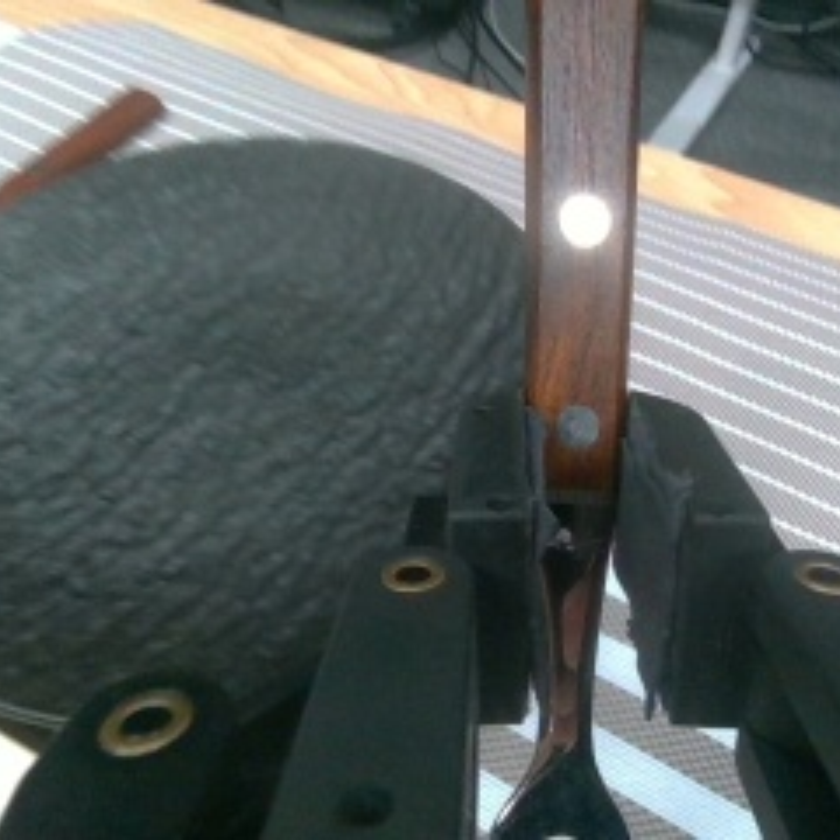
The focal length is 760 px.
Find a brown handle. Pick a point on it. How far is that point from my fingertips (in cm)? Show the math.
Where the fingertips would meet: at (559, 463), depth ≈ 11.2 cm
Brown handle: at (600, 92), depth ≈ 8.2 cm
Ahead = object depth − fingertip depth = 8.2 − 11.2 = -3.0 cm
Right of the fingertips ≈ 0.2 cm
Down from the fingertips ≈ -4.2 cm
Straight-line distance = √(ahead² + right² + down²) = √((-3.0)² + 0.2² + (-4.2)²) = 5.2 cm
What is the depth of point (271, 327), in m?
0.25
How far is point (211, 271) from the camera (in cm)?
25.6
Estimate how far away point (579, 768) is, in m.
0.09
